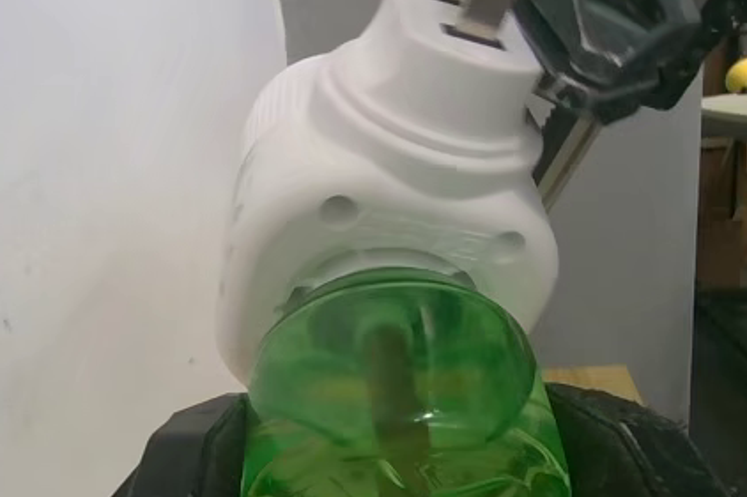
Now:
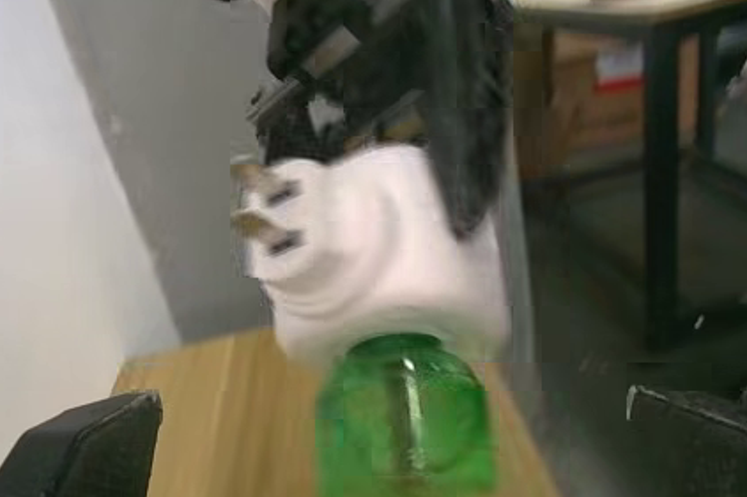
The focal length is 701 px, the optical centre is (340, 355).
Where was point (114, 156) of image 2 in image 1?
hidden
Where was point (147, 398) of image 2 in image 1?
on the gripper
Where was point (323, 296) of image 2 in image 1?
moved
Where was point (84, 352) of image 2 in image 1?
hidden
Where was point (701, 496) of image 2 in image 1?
on the gripper
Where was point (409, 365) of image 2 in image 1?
moved
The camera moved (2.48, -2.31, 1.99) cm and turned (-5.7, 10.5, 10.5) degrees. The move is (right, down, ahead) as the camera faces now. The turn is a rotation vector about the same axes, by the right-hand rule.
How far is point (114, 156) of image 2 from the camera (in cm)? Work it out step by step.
Match in image 1: hidden, so can't triangulate
Estimated depth ≈ 69.9 cm
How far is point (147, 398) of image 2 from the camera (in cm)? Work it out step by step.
Match in image 1: it moves with the camera, so can't triangulate
Estimated depth ≈ 9.9 cm
